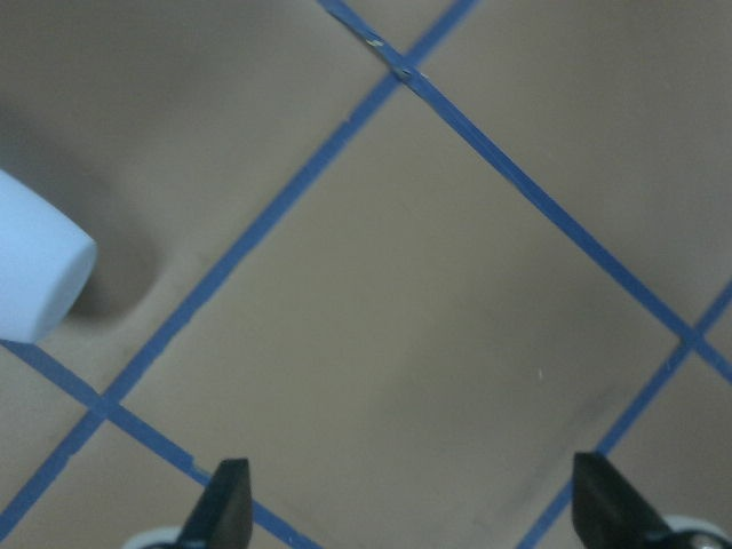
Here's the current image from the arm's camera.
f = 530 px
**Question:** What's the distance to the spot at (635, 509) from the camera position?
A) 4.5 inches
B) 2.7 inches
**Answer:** A

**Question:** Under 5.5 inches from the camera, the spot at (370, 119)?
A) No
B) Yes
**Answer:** A

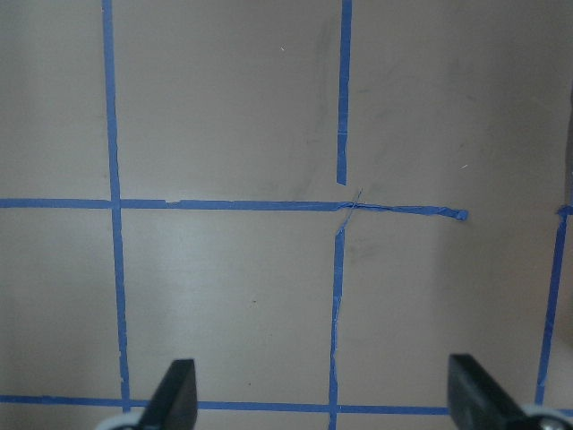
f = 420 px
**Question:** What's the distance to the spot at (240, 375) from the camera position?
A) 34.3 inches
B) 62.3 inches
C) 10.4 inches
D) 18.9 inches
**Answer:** D

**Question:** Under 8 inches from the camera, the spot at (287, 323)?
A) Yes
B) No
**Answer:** B

